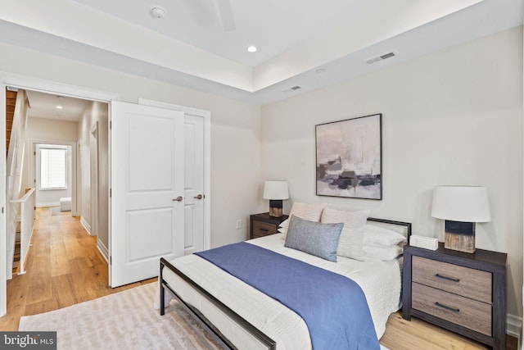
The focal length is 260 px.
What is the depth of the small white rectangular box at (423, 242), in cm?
226.8
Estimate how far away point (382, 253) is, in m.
2.48
